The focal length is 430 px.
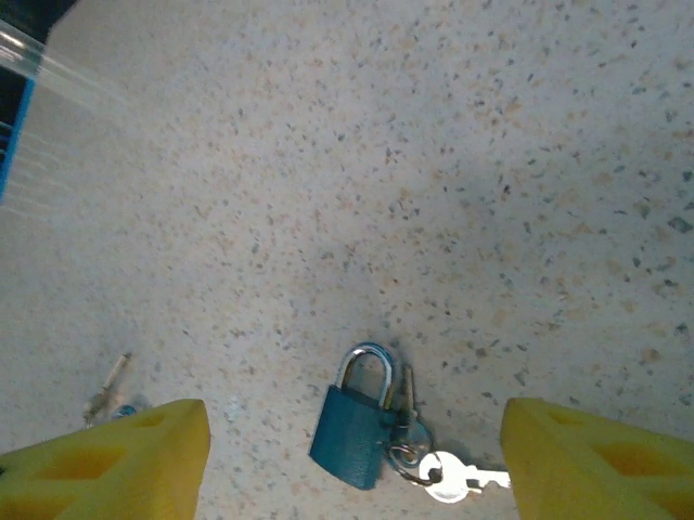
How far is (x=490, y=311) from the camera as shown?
0.124 metres

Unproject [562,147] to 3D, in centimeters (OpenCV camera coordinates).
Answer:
(6.3, -3.4, 12.3)

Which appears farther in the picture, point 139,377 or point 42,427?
point 42,427

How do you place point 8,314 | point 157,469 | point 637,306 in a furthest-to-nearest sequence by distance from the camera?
point 8,314
point 637,306
point 157,469

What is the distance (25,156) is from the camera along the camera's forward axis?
1.543 feet

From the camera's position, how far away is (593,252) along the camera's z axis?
0.367ft

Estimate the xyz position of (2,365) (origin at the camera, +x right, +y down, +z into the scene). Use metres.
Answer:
(-0.292, 0.086, 0.354)

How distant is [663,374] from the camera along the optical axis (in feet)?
0.319

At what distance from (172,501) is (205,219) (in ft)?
0.550

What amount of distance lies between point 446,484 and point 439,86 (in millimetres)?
133

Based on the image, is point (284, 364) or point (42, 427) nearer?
point (284, 364)

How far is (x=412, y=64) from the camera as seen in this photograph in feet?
0.542

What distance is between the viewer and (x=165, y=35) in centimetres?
32.0

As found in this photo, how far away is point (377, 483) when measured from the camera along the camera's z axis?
13.2 cm

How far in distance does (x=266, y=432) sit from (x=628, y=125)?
0.158 metres

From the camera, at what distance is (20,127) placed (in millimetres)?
564

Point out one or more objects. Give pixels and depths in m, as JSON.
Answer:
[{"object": "small blue padlock", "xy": [356, 432], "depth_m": 0.129}]

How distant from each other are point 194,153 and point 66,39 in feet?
1.280
